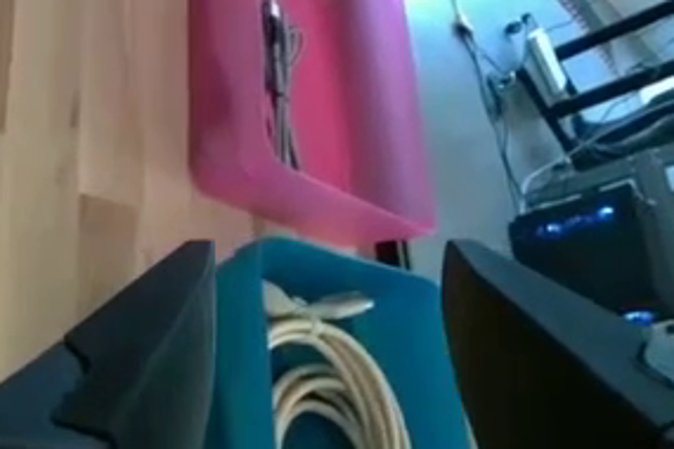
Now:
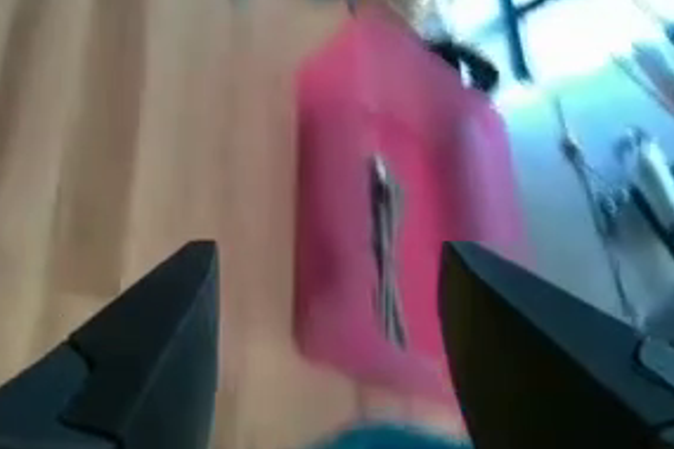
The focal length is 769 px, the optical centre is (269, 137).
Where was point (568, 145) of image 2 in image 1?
[461, 26]
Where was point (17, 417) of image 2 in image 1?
on the gripper
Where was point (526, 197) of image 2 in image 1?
[419, 78]
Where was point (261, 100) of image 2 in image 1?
out of view
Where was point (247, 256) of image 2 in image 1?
[140, 91]
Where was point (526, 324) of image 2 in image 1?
on the gripper
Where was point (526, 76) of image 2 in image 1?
out of view
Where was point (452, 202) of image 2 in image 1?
[346, 49]
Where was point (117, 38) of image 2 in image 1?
out of view
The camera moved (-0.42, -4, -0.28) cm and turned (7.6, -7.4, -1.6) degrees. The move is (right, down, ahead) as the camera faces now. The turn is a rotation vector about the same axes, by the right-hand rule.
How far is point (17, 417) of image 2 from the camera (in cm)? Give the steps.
Same point in image 1: it moves with the camera, so can't triangulate
Depth ≈ 6.0 cm
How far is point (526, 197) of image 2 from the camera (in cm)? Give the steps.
Same point in image 1: (419, 78)
Lens distortion: small
With the camera's turn undone = (419, 78) rotated by (-7.6, 7.4, 1.6) degrees = (525, 186)
Parallax in y = 186 − 197 = -11 px
Pixels from centre = 186 − 137 = 49 px
Depth = (focal length × move down − pixels from centre × move ahead) ÷ parallax = (769 × (-4) − 49 × (-0.28)) ÷ (-11) = (-3076 − (-13.72)) ÷ (-11) = -3062.28 ÷ (-11) = 278.4 cm
